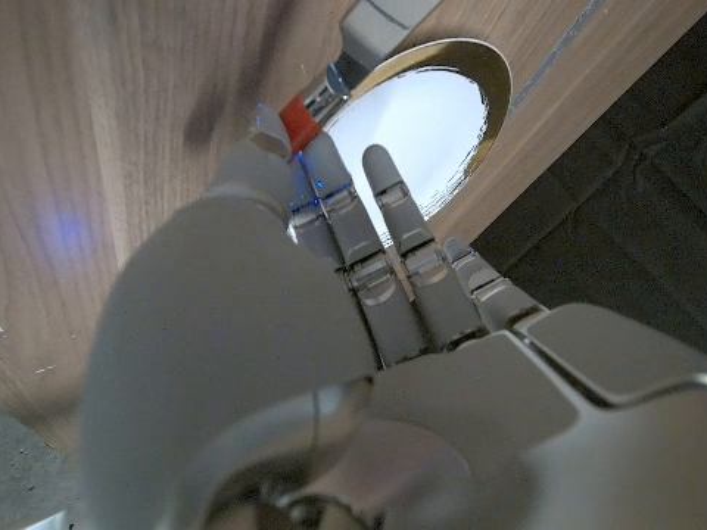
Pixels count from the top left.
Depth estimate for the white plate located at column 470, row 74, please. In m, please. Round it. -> 0.26 m
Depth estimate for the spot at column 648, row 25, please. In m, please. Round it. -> 0.35 m
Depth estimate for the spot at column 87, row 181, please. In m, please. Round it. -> 0.19 m
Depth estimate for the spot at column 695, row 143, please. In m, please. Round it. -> 0.41 m
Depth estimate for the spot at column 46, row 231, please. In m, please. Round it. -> 0.20 m
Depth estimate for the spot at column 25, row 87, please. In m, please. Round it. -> 0.14 m
